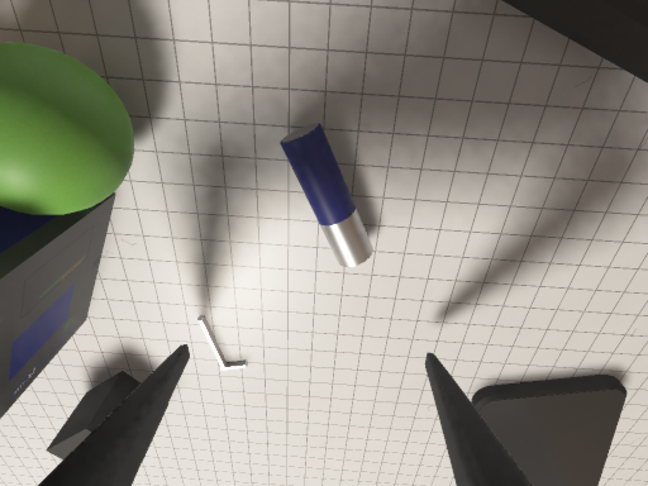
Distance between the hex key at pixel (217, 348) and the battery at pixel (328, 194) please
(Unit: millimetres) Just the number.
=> 101
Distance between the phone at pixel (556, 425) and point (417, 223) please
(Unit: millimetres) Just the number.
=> 138
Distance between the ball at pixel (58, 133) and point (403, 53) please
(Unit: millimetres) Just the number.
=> 95
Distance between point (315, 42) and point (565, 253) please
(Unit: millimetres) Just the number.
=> 121
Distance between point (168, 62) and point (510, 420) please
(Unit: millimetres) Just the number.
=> 216
